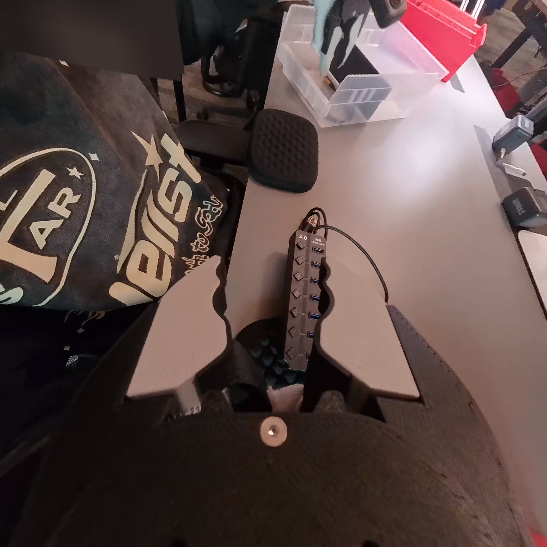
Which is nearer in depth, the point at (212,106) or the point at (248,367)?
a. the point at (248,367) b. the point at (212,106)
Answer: a
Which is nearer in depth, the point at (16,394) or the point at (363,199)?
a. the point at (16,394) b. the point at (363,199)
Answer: a
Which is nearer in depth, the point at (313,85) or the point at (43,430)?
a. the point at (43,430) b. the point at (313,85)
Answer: a
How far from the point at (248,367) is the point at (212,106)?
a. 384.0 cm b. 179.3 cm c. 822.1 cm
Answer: b
